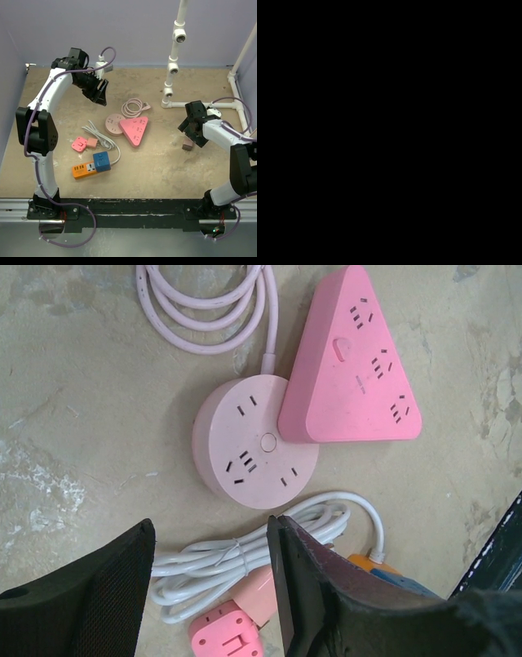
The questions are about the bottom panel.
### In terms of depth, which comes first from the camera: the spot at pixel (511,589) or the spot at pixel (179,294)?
Going with the spot at pixel (179,294).

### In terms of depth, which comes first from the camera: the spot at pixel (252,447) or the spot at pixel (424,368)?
Going with the spot at pixel (252,447).

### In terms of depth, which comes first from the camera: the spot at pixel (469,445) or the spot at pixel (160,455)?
Going with the spot at pixel (160,455).

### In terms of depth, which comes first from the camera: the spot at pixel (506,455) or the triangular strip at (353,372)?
Going with the triangular strip at (353,372).

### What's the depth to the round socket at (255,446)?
It's roughly 10.1 in from the lens.

